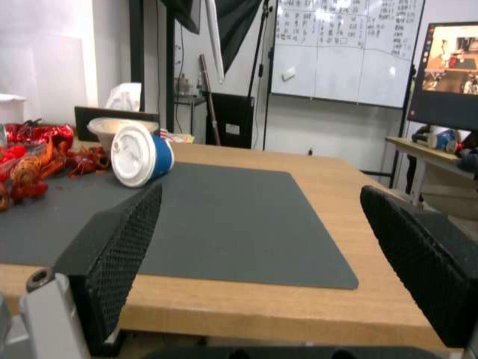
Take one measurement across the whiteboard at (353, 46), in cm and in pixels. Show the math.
Real size ≈ 143.5 cm
Opposite edges: (275, 37), (412, 54)
Apparent size = √((412 − 275)² + (54 − 37)²) = 138 px
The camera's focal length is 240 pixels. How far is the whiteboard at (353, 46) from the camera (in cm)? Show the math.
Depth = focal length × real size / apparent size = 240 × 143.5 / 138 = 249.6 cm
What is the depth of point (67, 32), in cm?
78.0
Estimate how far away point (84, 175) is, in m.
0.48
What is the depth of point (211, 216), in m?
0.38
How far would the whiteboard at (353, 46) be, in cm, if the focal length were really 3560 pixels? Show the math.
Depth = focal length × real size / apparent size = 3560 × 143.5 / 138 = 3701.9 cm
